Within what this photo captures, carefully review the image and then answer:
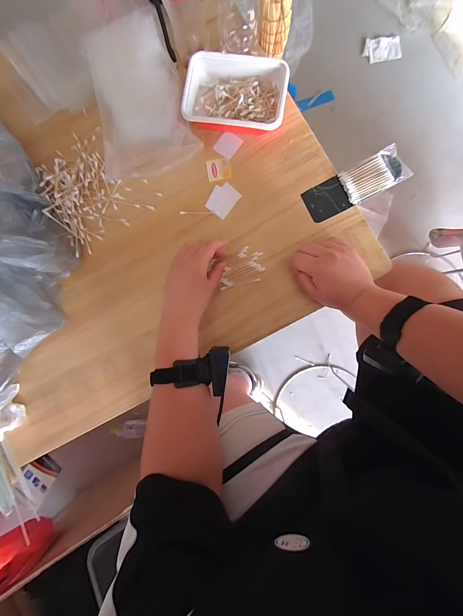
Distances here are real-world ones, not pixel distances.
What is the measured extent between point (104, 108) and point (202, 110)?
17.2 cm

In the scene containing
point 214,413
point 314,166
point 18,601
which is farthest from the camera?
point 18,601

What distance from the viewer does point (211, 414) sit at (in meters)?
0.375

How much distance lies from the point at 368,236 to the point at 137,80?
1.550 feet

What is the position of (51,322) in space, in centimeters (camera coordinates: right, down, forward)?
(-34.0, 2.8, 47.6)

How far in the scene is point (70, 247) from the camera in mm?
460

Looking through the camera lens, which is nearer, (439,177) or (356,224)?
(356,224)

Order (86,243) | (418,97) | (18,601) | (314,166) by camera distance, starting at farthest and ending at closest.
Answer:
(418,97), (18,601), (86,243), (314,166)

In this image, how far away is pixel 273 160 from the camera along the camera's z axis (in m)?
0.431

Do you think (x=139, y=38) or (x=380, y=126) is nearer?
(x=139, y=38)

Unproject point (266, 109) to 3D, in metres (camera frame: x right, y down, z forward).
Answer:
(0.060, -0.339, 0.414)

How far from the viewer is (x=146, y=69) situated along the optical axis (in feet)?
1.331

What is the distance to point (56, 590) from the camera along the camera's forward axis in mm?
804

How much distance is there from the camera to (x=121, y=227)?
461mm

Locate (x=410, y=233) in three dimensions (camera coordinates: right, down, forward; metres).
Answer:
(0.640, -0.268, 0.883)

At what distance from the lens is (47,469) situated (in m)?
0.577

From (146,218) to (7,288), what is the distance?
10.63 inches

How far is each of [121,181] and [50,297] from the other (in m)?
0.259

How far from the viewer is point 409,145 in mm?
823

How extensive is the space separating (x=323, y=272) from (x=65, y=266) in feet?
1.458

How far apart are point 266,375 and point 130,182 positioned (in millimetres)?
759

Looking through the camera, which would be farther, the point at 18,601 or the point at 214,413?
the point at 18,601

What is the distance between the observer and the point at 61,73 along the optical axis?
0.462 meters
